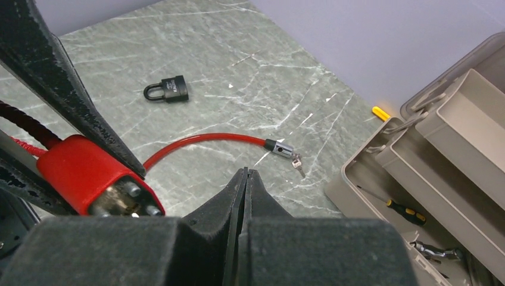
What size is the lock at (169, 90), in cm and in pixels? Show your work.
Actual size ≈ 8.8 cm
Edge pixels: (144, 96), (186, 87)
Size in the image = sqrt((186 - 144)^2 + (96 - 87)^2) = 43 px
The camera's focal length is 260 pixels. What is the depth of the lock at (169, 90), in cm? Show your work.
Distance = focal length * actual size / size in the image = 260 * 8.8 / 43 = 53.2 cm
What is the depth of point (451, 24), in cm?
48.9
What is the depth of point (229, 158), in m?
0.530
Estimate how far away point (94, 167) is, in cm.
7.6
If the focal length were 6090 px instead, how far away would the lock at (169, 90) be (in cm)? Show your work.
Distance = focal length * actual size / size in the image = 6090 * 8.8 / 43 = 1246.3 cm
